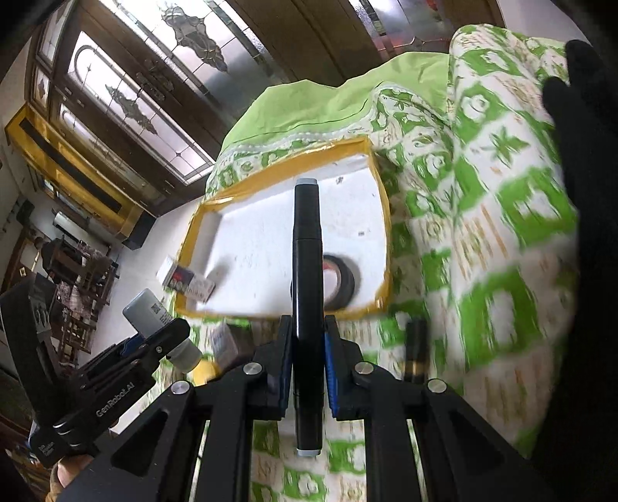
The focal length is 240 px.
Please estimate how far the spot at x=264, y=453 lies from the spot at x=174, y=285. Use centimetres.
22.9
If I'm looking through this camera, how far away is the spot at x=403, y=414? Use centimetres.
5.2
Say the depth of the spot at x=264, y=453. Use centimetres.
17.9
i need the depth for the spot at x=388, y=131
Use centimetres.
25.5
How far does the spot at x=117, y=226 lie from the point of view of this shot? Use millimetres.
2128
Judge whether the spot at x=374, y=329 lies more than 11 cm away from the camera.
Yes.
